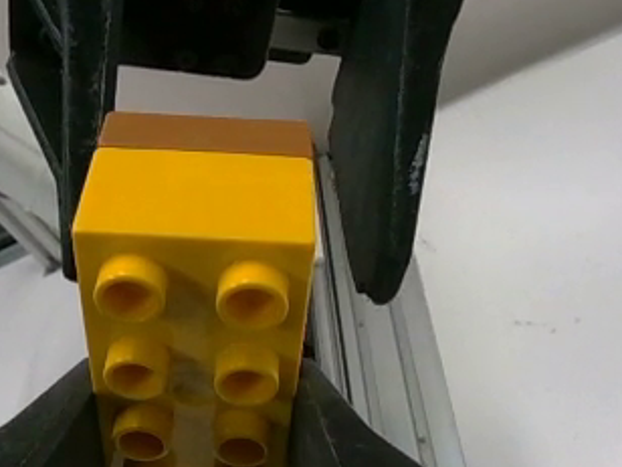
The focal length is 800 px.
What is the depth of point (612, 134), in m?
0.585
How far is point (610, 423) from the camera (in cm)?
44.2
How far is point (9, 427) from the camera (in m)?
0.106
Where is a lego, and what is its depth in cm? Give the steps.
Location: (194, 302)
Edge pixels: (81, 308), (306, 322)
Span in pixels = √((306 - 81)² + (322 - 308)²) = 225 px
True span ≈ 3.2 cm
Distance from the camera = focal length · true span / span in pixels = 800 · 3.2 / 225 = 11.4 cm
